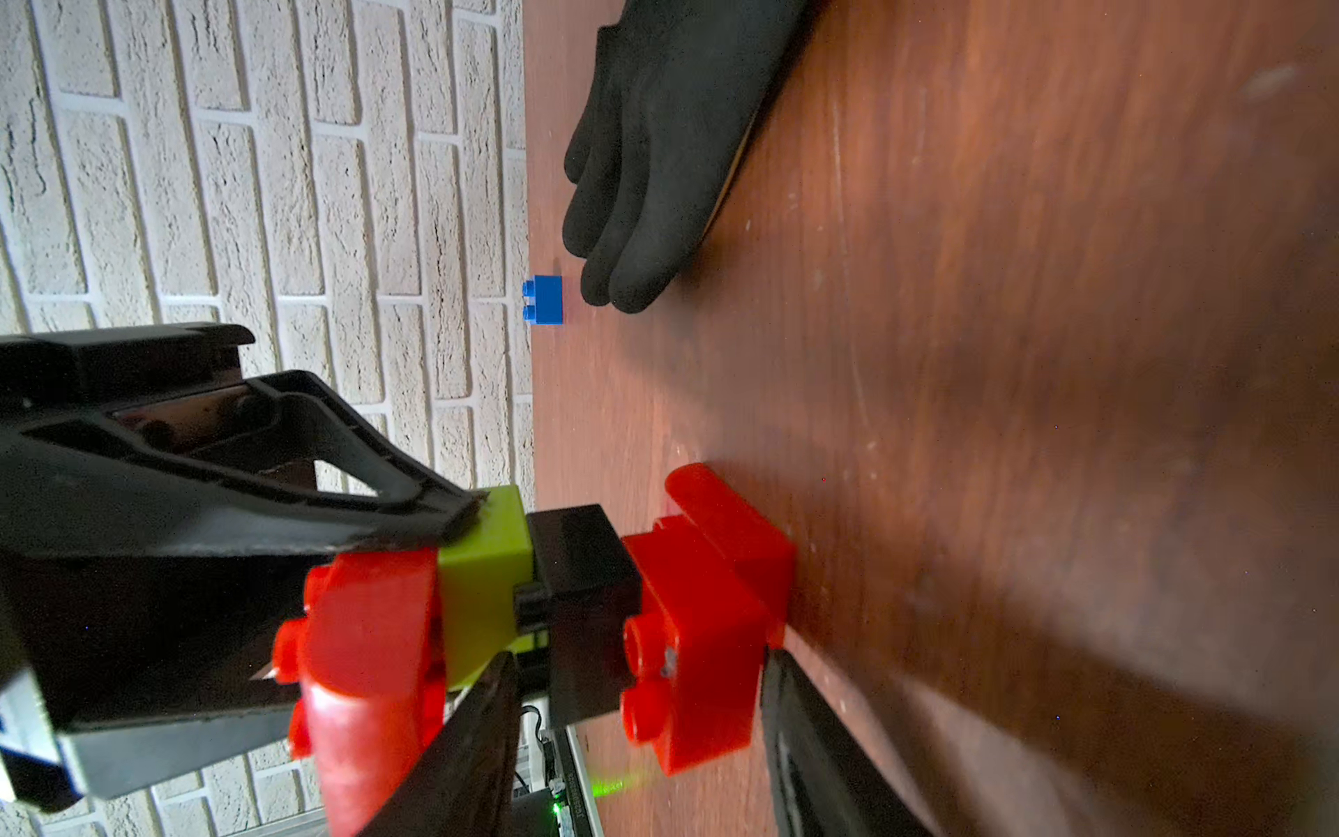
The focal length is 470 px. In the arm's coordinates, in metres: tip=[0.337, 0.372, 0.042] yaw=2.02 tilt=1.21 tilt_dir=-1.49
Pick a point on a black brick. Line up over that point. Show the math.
Black brick: pixel (579, 572)
Where the gripper would land: (649, 678)
Gap right in the image ≈ -0.013 m
Gap up in the image ≈ 0.016 m
Image right, in the arm's axes = (cos(yaw), sin(yaw)) = (cos(2.02), sin(2.02)) = (-0.434, 0.901)
Image up, in the arm's axes = (-sin(yaw), cos(yaw)) = (-0.901, -0.434)
Move = gap right × image right + gap up × image up = -0.013 × (-0.434, 0.901) + 0.016 × (-0.901, -0.434) = (-0.009, -0.019) m
New position = tip + move = (0.337, 0.372) + (-0.009, -0.019) = (0.328, 0.353) m
Length of the move = √((-0.009)² + (-0.019)²) = 0.021 m
Lined up before moving (within 0.02 m)? 0.021 ≥ 0.02, so no
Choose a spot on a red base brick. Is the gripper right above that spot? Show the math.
Red base brick: pixel (696, 653)
Where the gripper would land: (649, 678)
Gap right in the image ≈ 0.010 m
Gap up in the image ≈ 0.010 m
Image right, in the arm's axes = (cos(yaw), sin(yaw)) = (cos(2.02), sin(2.02)) = (-0.434, 0.901)
Image up, in the arm's axes = (-sin(yaw), cos(yaw)) = (-0.901, -0.434)
Move = gap right × image right + gap up × image up = 0.010 × (-0.434, 0.901) + 0.010 × (-0.901, -0.434) = (-0.013, 0.005) m
New position = tip + move = (0.337, 0.372) + (-0.013, 0.005) = (0.324, 0.377) m
Length of the move = √((-0.013)² + 0.005²) = 0.014 m
Lined up (within 0.02 m)? 0.014 < 0.02, so yes
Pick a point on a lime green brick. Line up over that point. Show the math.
Lime green brick: pixel (485, 572)
Where the gripper would land: (649, 678)
Gap right in the image ≈ -0.028 m
Gap up in the image ≈ 0.013 m
Image right, in the arm's axes = (cos(yaw), sin(yaw)) = (cos(2.02), sin(2.02)) = (-0.434, 0.901)
Image up, in the arm's axes = (-sin(yaw), cos(yaw)) = (-0.901, -0.434)
Move = gap right × image right + gap up × image up = -0.028 × (-0.434, 0.901) + 0.013 × (-0.901, -0.434) = (0.000, -0.031) m
New position = tip + move = (0.337, 0.372) + (0.000, -0.031) = (0.337, 0.341) m
Length of the move = √(0.000² + (-0.031)²) = 0.031 m
Lined up before moving (within 0.02 m)? 0.031 ≥ 0.02, so no
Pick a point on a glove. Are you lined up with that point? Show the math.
Glove: pixel (667, 145)
Where the gripper would land: (649, 678)
Gap right in the image ≈ -0.022 m (as if seen from straight overhead; perspective puts the point's pixel right of the landing spot)
Gap up in the image ≈ 0.105 m
Image right, in the arm's axes = (cos(yaw), sin(yaw)) = (cos(2.02), sin(2.02)) = (-0.434, 0.901)
Image up, in the arm's axes = (-sin(yaw), cos(yaw)) = (-0.901, -0.434)
Move = gap right × image right + gap up × image up = -0.022 × (-0.434, 0.901) + 0.105 × (-0.901, -0.434) = (-0.085, -0.065) m
New position = tip + move = (0.337, 0.372) + (-0.085, -0.065) = (0.252, 0.307) m
Length of the move = √((-0.085)² + (-0.065)²) = 0.107 m
Lined up (within 0.02 m)? 0.107 ≥ 0.02, so no
